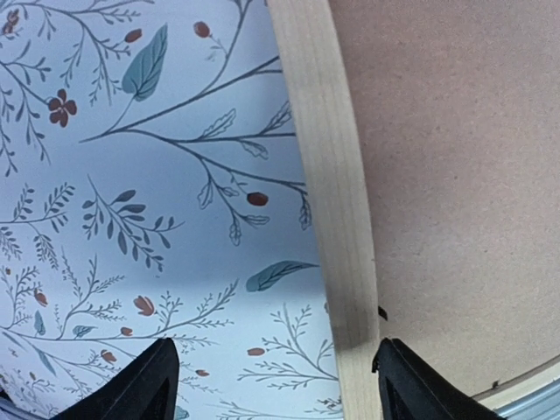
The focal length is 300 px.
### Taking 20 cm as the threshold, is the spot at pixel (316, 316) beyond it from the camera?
No

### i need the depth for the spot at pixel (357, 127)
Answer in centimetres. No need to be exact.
About 9 cm from the camera.

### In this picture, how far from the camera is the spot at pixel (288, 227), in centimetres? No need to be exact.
The camera is 12 cm from the spot at pixel (288, 227).

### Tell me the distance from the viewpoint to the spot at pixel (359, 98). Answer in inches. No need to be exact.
It's about 3 in away.

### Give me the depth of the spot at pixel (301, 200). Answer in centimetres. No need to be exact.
I'd estimate 12 cm.

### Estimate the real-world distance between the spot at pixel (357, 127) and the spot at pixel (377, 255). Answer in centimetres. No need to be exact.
roughly 4 cm

